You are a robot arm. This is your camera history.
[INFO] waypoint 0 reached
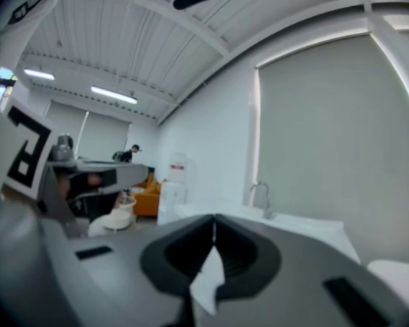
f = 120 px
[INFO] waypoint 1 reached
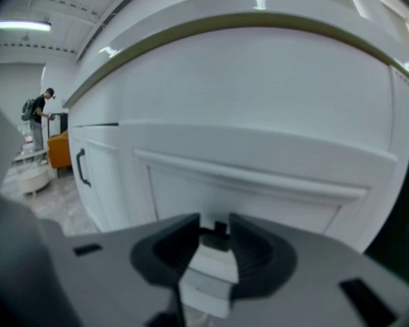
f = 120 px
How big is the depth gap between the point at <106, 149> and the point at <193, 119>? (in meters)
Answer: 0.09
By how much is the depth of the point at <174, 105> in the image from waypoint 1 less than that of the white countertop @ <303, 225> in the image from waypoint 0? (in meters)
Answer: 0.44
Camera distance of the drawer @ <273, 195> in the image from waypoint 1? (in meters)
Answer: 0.09
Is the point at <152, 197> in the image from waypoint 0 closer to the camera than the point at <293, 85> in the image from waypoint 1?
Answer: nope
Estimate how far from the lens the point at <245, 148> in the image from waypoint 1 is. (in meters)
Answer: 0.09
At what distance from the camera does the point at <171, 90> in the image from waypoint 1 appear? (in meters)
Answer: 0.10
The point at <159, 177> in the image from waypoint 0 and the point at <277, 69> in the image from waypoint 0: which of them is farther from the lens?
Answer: point at <159, 177> in the image from waypoint 0
